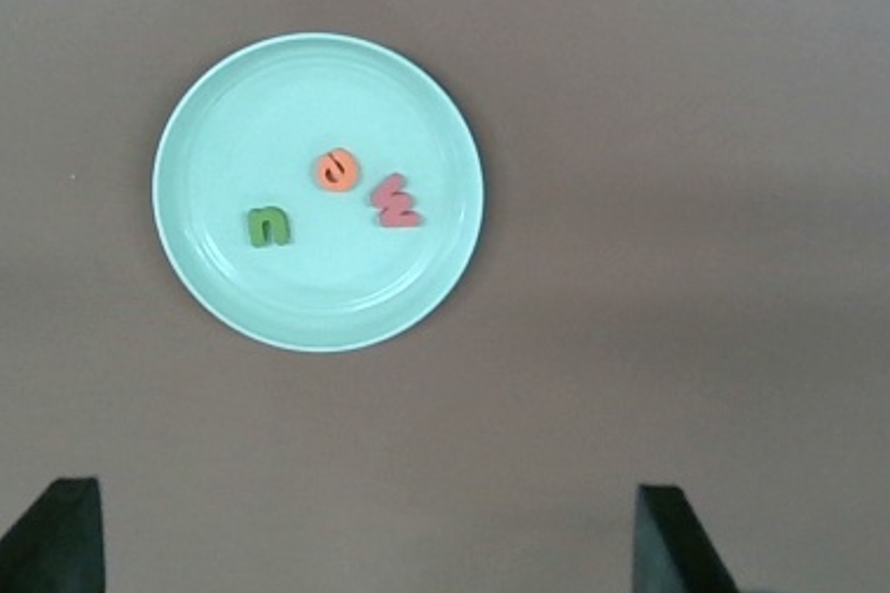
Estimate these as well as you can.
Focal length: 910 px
Q1. The blue plate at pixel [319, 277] - right of the hand or not?
A1. No

Q2. By how much should the gripper move forward to bring its tips level with the blue plate?
A2. 0.411 m

